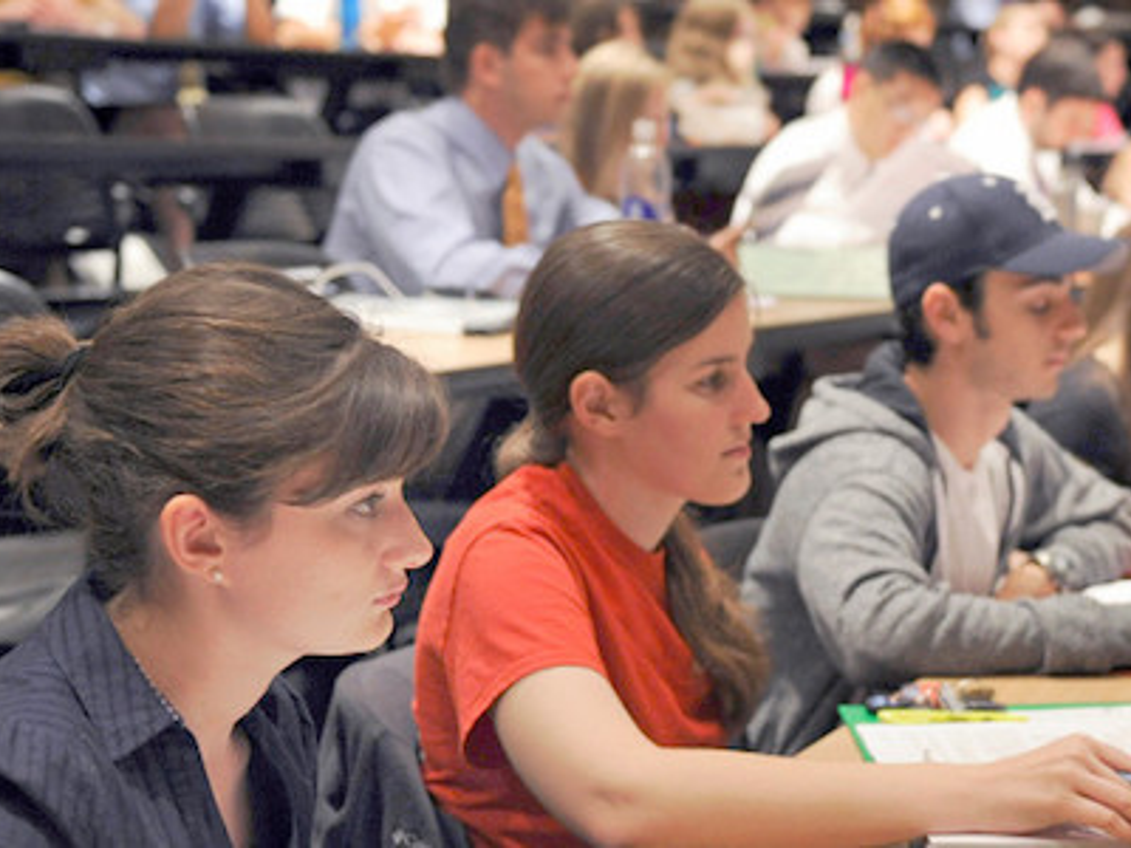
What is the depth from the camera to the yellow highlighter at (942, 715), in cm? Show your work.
Opposite edges: (875, 716), (1028, 716)
Actual size across the line of sight ≈ 13.6 cm
Apparent size = 1028 - 875 = 153 px
Focal length ≈ 2120 px
Depth = focal length * actual size / apparent size = 2120 * 13.6 / 153 = 188.4 cm
